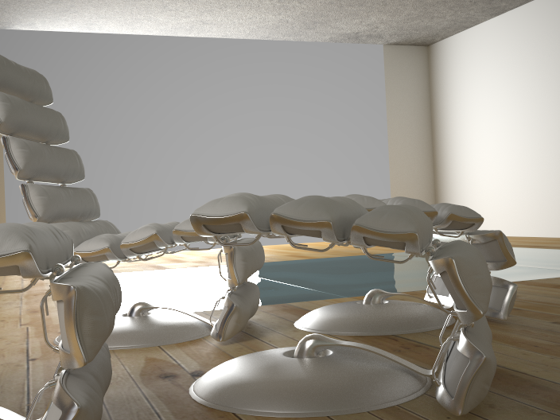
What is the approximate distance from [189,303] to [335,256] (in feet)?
9.24

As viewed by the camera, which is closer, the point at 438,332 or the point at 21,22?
the point at 438,332

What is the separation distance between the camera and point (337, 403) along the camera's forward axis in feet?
4.52

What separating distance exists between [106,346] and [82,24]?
641 centimetres

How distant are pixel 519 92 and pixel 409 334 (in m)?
6.03

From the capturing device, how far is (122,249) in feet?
7.02

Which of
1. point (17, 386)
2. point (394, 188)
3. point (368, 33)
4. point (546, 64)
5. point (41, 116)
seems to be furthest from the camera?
point (394, 188)

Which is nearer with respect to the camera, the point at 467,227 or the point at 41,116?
the point at 467,227

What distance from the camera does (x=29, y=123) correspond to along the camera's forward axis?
2.33 m

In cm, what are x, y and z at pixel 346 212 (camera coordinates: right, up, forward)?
(14, -1, 152)

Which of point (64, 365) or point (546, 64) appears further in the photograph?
point (546, 64)

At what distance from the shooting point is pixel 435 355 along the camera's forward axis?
1845 mm

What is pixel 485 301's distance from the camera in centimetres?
127

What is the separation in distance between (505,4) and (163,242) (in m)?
6.30

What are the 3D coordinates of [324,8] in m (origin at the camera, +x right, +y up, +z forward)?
(0.46, 2.06, 7.18)

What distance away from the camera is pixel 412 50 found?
9.08 metres

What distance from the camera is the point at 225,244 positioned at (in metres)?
1.49

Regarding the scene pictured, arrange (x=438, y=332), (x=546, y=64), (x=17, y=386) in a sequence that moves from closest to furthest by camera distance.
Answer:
(x=17, y=386)
(x=438, y=332)
(x=546, y=64)

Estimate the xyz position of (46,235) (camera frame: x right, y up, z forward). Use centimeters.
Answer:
(-42, -5, 127)

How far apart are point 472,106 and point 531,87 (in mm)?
1040

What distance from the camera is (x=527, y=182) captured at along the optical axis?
7.49m

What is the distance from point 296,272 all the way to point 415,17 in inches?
168

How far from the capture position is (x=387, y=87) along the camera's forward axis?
8.93 metres
